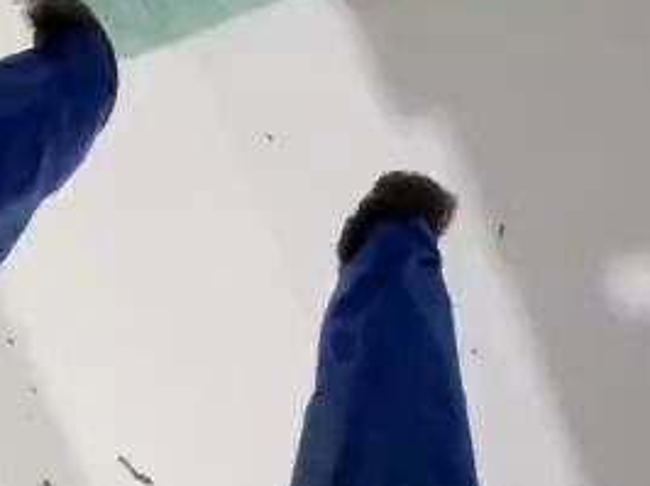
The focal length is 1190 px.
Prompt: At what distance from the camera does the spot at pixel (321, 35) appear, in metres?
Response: Around 0.232 metres

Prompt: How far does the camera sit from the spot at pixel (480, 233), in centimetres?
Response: Around 22.8 centimetres

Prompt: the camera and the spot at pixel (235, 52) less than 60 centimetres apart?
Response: Yes

